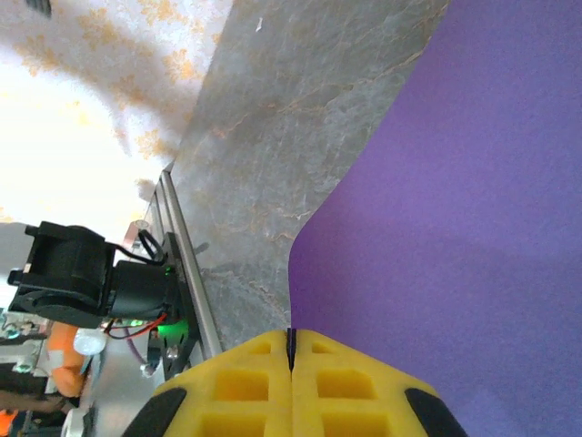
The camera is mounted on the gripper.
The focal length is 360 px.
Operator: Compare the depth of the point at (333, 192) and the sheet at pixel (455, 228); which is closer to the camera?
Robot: The sheet at pixel (455, 228) is nearer.
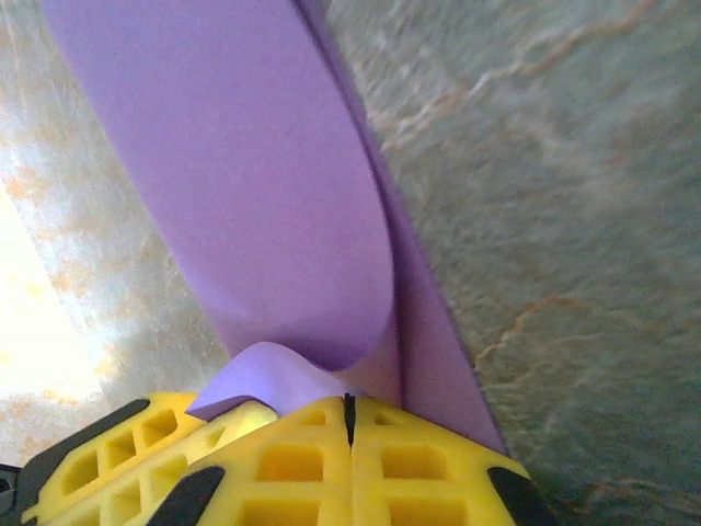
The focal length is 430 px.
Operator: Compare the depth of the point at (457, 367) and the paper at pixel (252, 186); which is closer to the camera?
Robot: The point at (457, 367) is nearer.
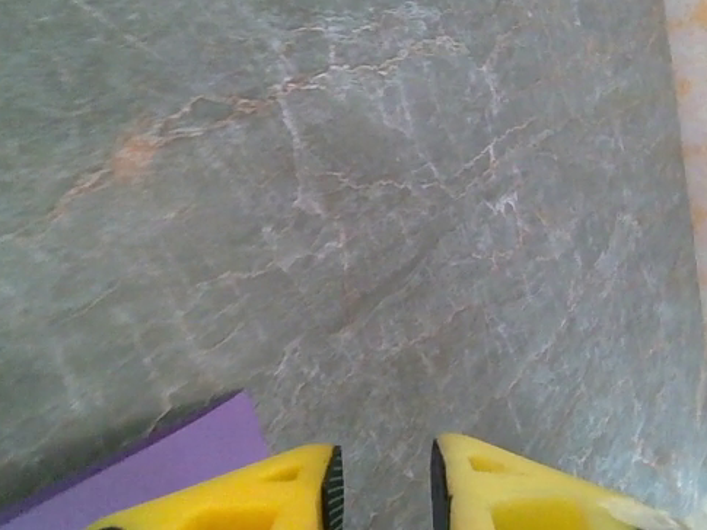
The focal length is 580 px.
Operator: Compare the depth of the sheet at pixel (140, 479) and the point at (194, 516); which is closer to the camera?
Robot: The point at (194, 516) is nearer.
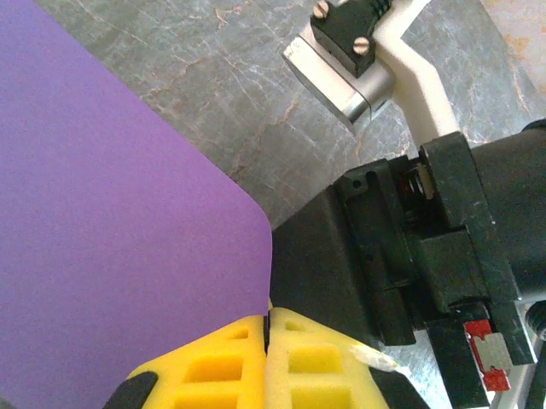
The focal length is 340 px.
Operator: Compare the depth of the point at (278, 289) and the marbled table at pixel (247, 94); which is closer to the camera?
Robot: The point at (278, 289) is nearer.
